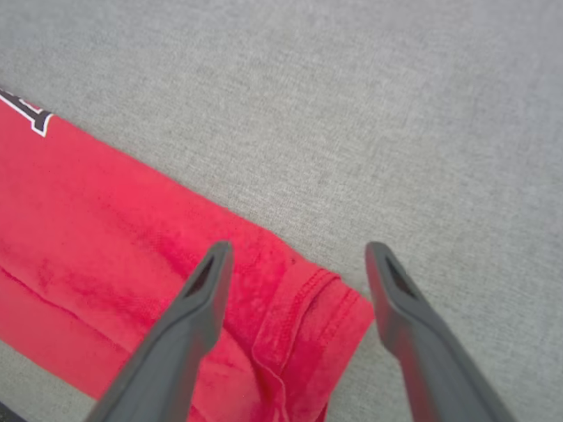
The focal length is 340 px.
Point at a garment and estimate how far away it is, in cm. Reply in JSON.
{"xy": [54, 237], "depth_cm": 20.0}
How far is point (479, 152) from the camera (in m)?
0.205
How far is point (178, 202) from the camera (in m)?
0.200
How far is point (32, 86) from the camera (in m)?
0.238
